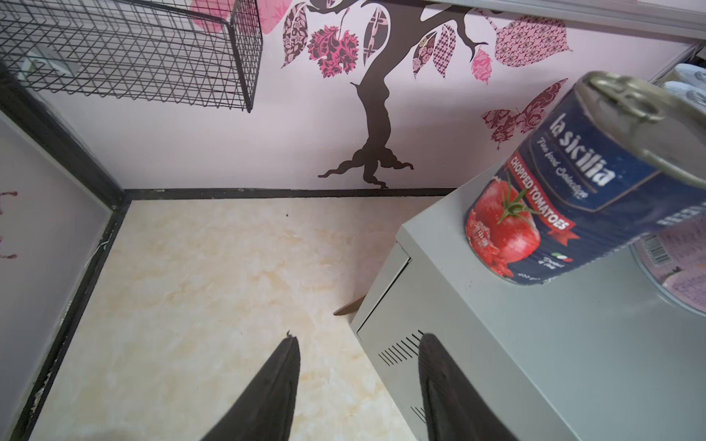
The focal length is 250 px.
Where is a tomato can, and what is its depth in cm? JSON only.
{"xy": [601, 178], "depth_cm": 10.8}
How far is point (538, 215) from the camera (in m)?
0.136
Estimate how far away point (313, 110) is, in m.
0.496
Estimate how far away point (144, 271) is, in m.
0.469
